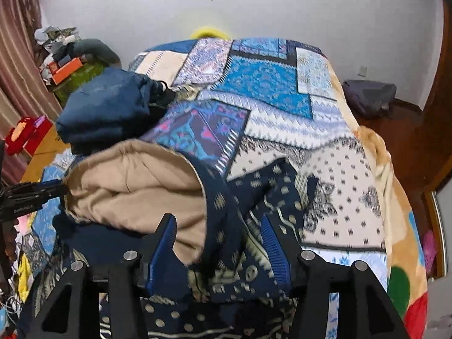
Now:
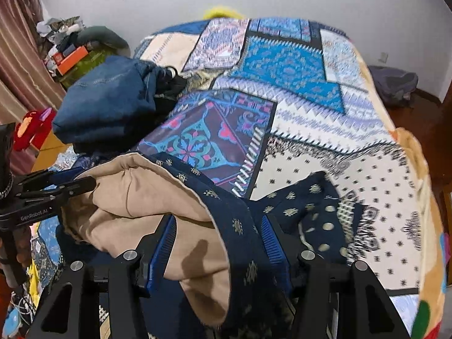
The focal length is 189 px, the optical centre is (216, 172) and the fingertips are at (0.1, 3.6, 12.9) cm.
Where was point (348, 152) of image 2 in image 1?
[311, 148]
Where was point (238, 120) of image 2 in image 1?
[217, 124]
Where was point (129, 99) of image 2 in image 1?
[127, 104]
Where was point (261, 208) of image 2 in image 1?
[234, 184]
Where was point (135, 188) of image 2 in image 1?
[134, 168]
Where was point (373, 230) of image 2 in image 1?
[330, 200]
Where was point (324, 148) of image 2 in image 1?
[290, 145]
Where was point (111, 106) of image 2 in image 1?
[111, 110]
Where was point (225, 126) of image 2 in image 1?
[207, 129]
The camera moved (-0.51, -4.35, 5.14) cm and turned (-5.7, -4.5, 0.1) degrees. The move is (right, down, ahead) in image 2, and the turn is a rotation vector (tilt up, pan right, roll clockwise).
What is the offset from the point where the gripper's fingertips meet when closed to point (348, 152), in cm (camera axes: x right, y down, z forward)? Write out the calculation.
Match in image 1: (311, 148)
Lens distortion: large, but it has little effect on this depth
With the camera's turn undone = (311, 148) rotated by (5.7, 4.5, -0.1) degrees = (332, 127)
Parallax in y = 127 - 152 = -25 px
Pixels from centre = 127 - 172 = -45 px
Depth = (focal length * move down - pixels from centre * move ahead) / parallax = (189 * (-4.35) - (-45) * 5.14) / (-25) = (-822.15 - (-231.3)) / (-25) = -590.85 / (-25) = 23.6 cm
Right of the camera: about 20.0 cm
Down from the camera: about -3.1 cm
Offset = (right, down, depth) - fingertips = (20.0, -3.1, 23.6) - (0.1, 3.6, 12.9) = (19.9, -6.7, 10.7) cm
Is that point where the fingertips would close? no
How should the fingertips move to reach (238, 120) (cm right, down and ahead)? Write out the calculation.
Match in image 1: (217, 124)
Lens distortion: small
With the camera's turn undone = (217, 124) rotated by (5.7, 4.5, -0.1) degrees = (232, 103)
Parallax in y = 103 - 120 = -17 px
Pixels from centre = 103 - 172 = -69 px
Depth = (focal length * move down - pixels from centre * move ahead) / parallax = (189 * (-4.35) - (-69) * 5.14) / (-17) = (-822.15 - (-354.66)) / (-17) = -467.49 / (-17) = 27.5 cm
Right of the camera: about 3.3 cm
Down from the camera: about -7.7 cm
Offset = (right, down, depth) - fingertips = (3.3, -7.7, 27.5) - (0.1, 3.6, 12.9) = (3.2, -11.3, 14.6) cm
Is that point where the fingertips would close? no
